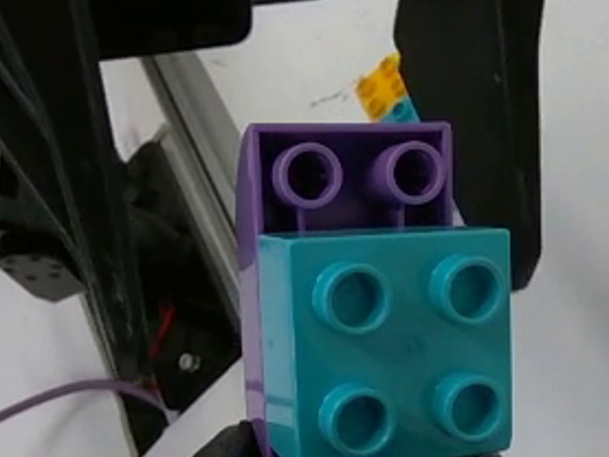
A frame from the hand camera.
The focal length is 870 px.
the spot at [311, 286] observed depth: 111 mm
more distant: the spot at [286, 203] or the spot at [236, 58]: the spot at [236, 58]
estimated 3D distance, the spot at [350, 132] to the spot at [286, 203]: 14 mm
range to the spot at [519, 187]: 154 mm
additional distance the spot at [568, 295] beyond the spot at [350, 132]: 261 mm
